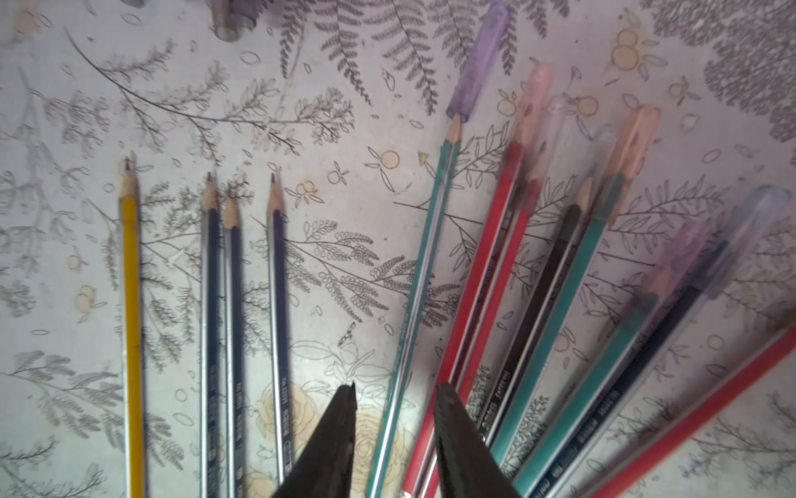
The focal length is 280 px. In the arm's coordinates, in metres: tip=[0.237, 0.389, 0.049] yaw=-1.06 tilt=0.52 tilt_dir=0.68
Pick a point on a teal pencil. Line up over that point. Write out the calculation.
Teal pencil: pixel (634, 139)
Spot straight below the gripper: (401, 368)
Offset right in the image ≈ 0.095 m
Offset up in the image ≈ 0.092 m
Image right, in the arm's axes = (cos(yaw), sin(yaw)) = (cos(-1.06), sin(-1.06)) = (0.489, -0.872)
Image up, in the arm's axes = (-sin(yaw), cos(yaw)) = (0.872, 0.489)
Move = offset right × image right + offset up × image up = 0.095 × (0.489, -0.872) + 0.092 × (0.872, 0.489) = (0.127, -0.038) m
New position = tip + move = (0.237, 0.389) + (0.127, -0.038) = (0.364, 0.351) m
Length of the move = √(0.127² + (-0.038)²) = 0.133 m
Lined up before moving (within 0.02 m)? 0.133 ≥ 0.02, so no
